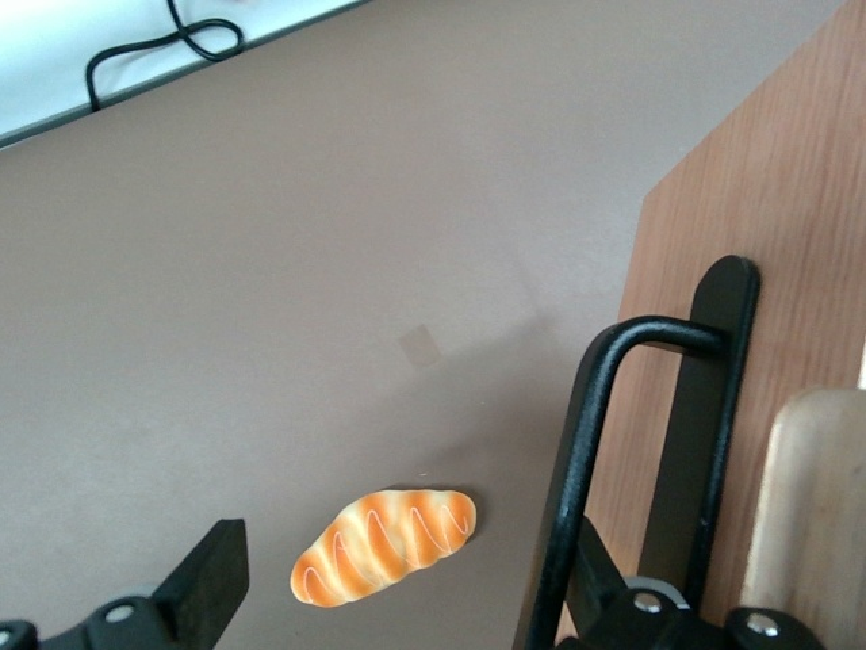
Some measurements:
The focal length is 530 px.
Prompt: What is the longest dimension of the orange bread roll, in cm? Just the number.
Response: 13.3

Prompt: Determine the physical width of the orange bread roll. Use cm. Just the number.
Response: 5.8

